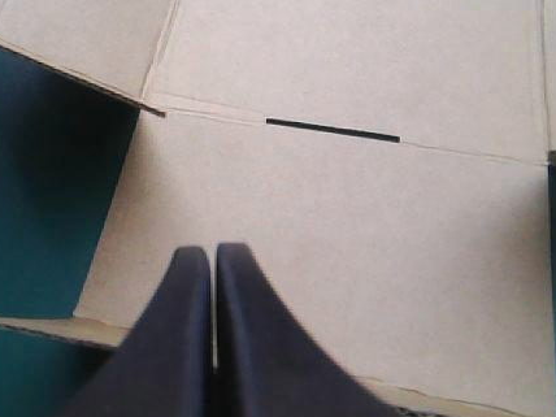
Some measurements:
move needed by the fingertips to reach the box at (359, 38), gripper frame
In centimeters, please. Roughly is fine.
7 cm right, 0 cm up and 20 cm forward
